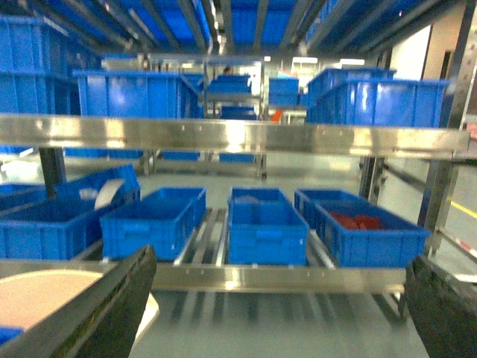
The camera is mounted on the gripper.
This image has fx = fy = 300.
### by how far is the tray at <45, 294> above or below the gripper axis in the wrist cam image
Roughly is fine.
8 inches down.

### Is the tray at <45, 294> leftwards compared to the claw?
Yes.

### Does the TCP fall short of the tray at <45, 294> after 8.8 inches along its heading?
No.

